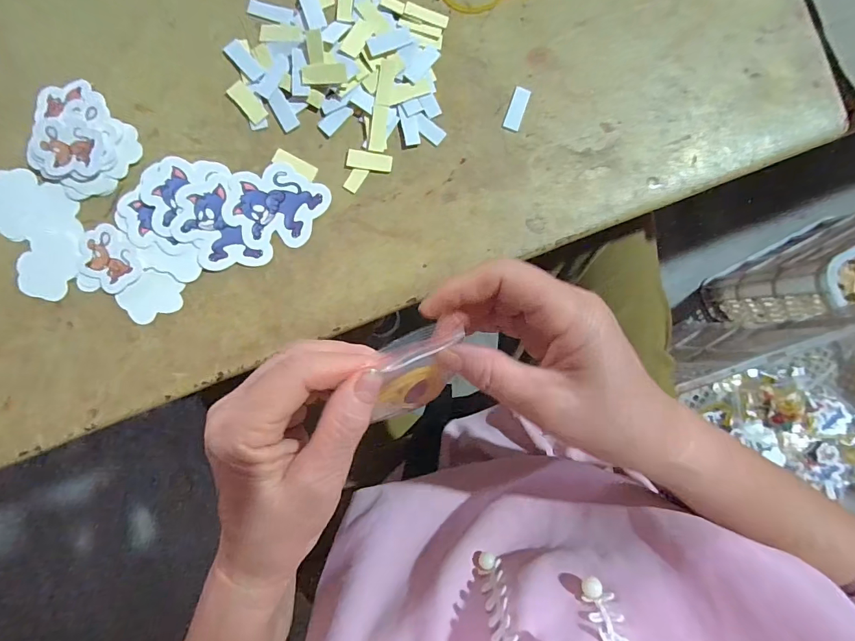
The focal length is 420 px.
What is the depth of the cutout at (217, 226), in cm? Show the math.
Endpoints: (215, 187), (259, 259)
Actual size ≈ 5.3 cm
Apparent size = sqrt((259 - 215)^2 + (259 - 187)^2) = 84 px
Depth = focal length * actual size / apparent size = 420 * 5.3 / 84 = 26.5 cm
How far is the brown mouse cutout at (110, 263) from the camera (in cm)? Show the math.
Endpoints: (110, 224), (110, 294)
Actual size ≈ 4.3 cm
Apparent size = 294 - 224 = 70 px
Depth = focal length * actual size / apparent size = 420 * 4.3 / 70 = 25.8 cm
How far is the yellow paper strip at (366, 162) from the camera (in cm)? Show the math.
Endpoints: (346, 157), (392, 164)
Actual size ≈ 3.0 cm
Apparent size = sqrt((392 - 346)^2 + (164 - 157)^2) = 47 px
Depth = focal length * actual size / apparent size = 420 * 3.0 / 47 = 26.8 cm
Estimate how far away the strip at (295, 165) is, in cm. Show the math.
Endpoints: (274, 154), (316, 175)
Actual size ≈ 3.0 cm
Apparent size = sqrt((316 - 274)^2 + (175 - 154)^2) = 47 px
Depth = focal length * actual size / apparent size = 420 * 3.0 / 47 = 26.8 cm
